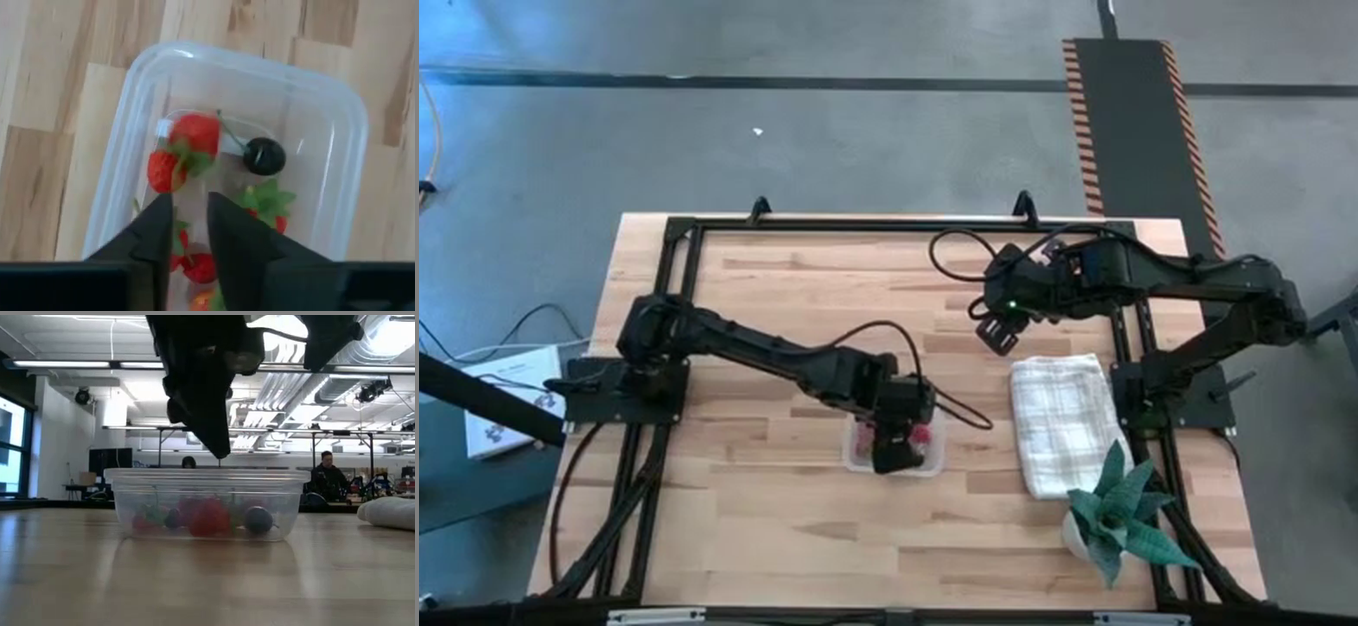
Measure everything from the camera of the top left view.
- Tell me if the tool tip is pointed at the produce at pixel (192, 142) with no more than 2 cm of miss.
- Yes.
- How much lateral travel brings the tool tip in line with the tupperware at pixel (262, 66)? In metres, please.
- Right 0.036 m.
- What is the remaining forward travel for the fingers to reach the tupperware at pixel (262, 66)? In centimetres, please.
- ~4.9 cm.
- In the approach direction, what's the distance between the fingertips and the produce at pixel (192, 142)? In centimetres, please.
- ~5.9 cm.
